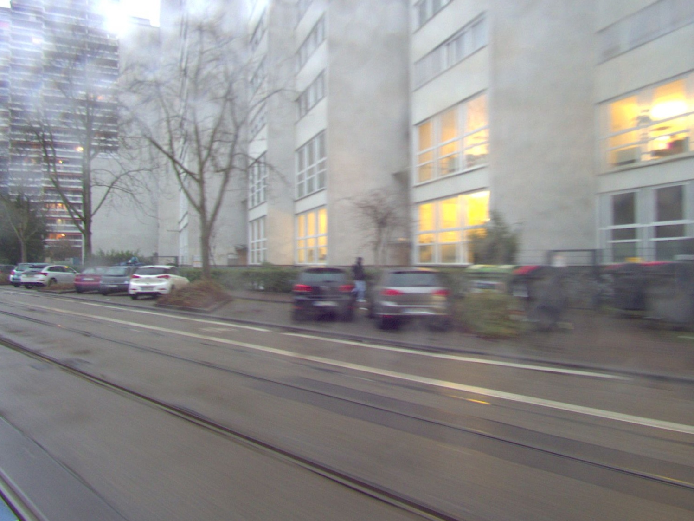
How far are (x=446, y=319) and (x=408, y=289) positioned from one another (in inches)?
40.8

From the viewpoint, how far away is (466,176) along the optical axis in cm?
1865

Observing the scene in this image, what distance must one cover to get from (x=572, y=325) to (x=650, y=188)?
35.2ft

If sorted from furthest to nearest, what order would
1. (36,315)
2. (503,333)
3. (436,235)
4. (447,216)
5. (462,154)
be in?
(447,216), (436,235), (462,154), (36,315), (503,333)

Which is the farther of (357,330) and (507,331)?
(357,330)

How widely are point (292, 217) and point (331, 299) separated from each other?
628 inches

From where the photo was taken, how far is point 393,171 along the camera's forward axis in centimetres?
2377

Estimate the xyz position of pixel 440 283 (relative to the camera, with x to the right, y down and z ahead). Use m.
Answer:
(2.08, 0.50, 10.40)

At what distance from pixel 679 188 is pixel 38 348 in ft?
71.2

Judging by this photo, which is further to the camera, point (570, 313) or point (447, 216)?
point (447, 216)

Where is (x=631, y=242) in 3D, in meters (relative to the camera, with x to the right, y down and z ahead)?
(10.10, -0.62, 16.63)

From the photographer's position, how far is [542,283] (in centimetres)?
997

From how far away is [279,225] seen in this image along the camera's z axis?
27.0 metres

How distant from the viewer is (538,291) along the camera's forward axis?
394 inches

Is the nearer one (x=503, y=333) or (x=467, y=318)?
(x=503, y=333)

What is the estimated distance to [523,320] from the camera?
339 inches

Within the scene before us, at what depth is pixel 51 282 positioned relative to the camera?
981 inches

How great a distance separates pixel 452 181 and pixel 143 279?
535 inches

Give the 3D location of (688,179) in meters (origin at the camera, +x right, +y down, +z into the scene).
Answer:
(11.85, -2.73, 16.25)

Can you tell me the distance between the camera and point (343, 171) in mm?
22658

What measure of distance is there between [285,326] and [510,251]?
8011mm

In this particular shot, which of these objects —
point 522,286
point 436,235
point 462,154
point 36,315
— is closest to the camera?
point 522,286

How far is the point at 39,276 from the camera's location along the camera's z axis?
2729 cm
